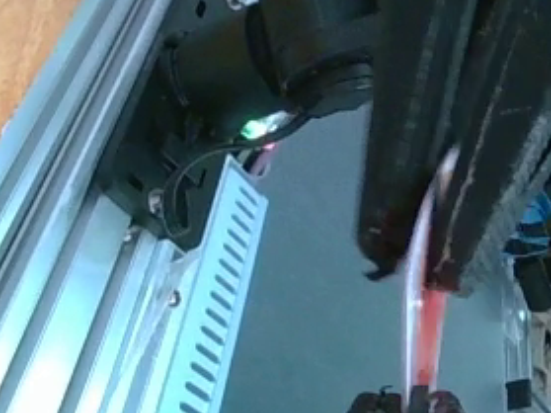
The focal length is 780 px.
**What depth would a depth sensor at the camera report for the spot at (12, 259)? Round it. Don't use digits.**
Fourteen inches.

**I want to know how far the card at pixel (419, 332) is from the camera. Round it. Don't use digits.**
Four inches.

**Out of the spot at (344, 74) and the spot at (322, 340), which one is the farther away?**
The spot at (322, 340).

**The spot at (496, 85) is it farther from camera than the spot at (190, 172)?**
No.

**Say how far the card at pixel (419, 332) is from the spot at (275, 398). Round it. Don't use digits.**
Fourteen inches.

**Could you estimate how far the spot at (275, 398) is from the camera? Round it. Don't use digits.**
Eighteen inches.

